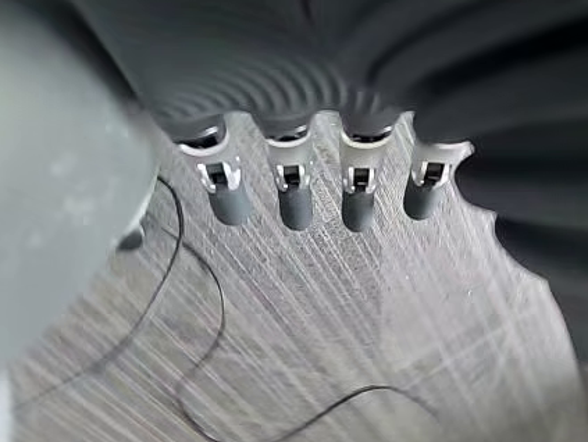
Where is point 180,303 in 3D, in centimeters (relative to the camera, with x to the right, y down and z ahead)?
(-19.5, 14.5, 77.9)

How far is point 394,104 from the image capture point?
91 mm

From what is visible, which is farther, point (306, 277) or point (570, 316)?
point (306, 277)

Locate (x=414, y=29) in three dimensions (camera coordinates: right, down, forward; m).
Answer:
(0.017, -0.026, 0.062)

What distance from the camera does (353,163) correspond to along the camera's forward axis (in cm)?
20.8

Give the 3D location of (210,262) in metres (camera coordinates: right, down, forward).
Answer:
(-0.138, 0.071, 0.754)

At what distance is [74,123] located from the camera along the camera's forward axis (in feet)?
0.52

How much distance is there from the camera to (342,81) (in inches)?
3.42

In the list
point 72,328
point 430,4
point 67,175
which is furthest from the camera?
point 72,328

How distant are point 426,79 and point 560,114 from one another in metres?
0.02

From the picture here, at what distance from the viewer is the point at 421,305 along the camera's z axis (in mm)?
870

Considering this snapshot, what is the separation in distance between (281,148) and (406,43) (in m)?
0.13

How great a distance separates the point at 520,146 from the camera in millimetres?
67

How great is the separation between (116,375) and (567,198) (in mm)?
892

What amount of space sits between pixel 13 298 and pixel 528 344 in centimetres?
109.4

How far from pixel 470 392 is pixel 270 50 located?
1152 millimetres

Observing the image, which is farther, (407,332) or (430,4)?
(407,332)

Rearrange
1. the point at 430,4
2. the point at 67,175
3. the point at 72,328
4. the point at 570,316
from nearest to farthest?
the point at 430,4
the point at 570,316
the point at 67,175
the point at 72,328

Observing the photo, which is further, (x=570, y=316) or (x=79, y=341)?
(x=79, y=341)

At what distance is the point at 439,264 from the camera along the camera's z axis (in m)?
0.83

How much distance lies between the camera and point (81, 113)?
158 mm

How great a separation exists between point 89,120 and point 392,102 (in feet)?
0.38

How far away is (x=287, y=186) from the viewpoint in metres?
0.24
